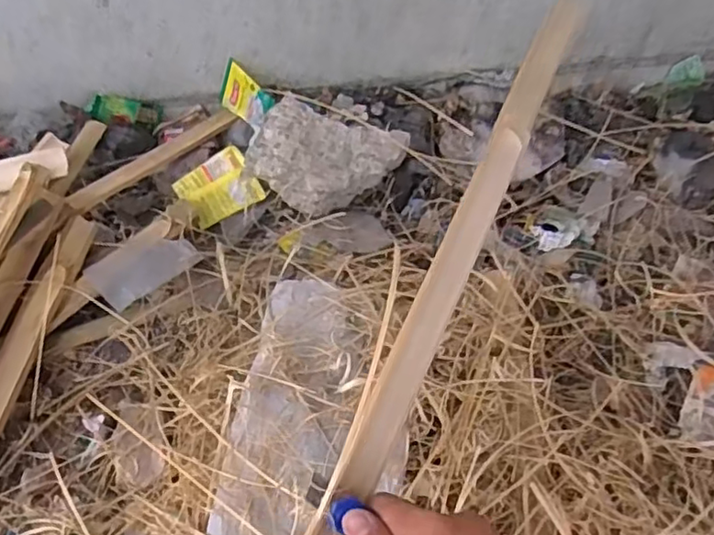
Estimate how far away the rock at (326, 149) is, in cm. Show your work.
Endpoints: (250, 139), (382, 181)
True size: about 21.4 cm
Size in pixels = sqrt((382 - 250)^2 + (181 - 139)^2) = 139 px
Focal length: about 630 px
Distance from the camera = focal length * true size / size in pixels = 630 * 21.4 / 139 = 97.0 cm
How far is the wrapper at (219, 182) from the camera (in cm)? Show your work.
Endpoints: (176, 197), (243, 155)
True size: about 12.7 cm
Size in pixels = sqrt((243 - 176)^2 + (197 - 155)^2) = 79 px
Distance from the camera = focal length * true size / size in pixels = 630 * 12.7 / 79 = 101.3 cm
